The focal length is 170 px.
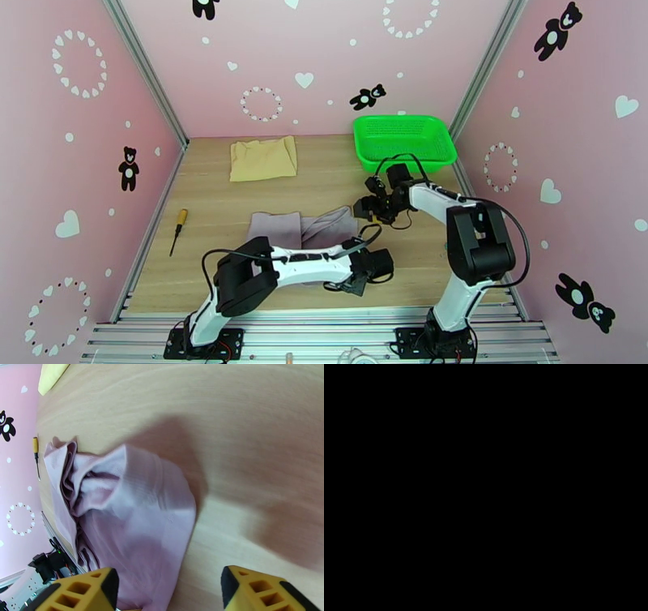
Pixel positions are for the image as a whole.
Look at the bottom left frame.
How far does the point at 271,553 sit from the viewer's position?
0.310 ft

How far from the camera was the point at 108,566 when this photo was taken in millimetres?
238

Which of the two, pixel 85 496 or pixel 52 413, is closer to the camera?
pixel 85 496

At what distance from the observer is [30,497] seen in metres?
0.57

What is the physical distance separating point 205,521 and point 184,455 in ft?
0.17

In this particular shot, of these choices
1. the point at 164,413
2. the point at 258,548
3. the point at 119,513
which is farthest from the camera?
the point at 119,513

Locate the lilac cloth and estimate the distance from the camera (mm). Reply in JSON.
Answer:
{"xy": [133, 527], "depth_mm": 173}

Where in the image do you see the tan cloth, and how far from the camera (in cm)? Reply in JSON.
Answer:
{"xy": [51, 374], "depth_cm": 21.9}

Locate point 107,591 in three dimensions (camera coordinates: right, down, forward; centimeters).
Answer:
(-3.2, 5.2, 7.3)

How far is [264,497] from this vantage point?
0.304 feet

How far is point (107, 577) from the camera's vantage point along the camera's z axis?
0.248ft

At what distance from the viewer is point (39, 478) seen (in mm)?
493

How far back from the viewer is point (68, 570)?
0.52m

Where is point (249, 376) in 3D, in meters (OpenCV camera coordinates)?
(0.051, -0.072, 0.077)

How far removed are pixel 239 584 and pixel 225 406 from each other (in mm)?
102

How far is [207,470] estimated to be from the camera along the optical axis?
11.3cm

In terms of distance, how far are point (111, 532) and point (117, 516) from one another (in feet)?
0.10

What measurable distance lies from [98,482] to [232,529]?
147 mm

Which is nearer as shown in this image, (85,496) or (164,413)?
(164,413)
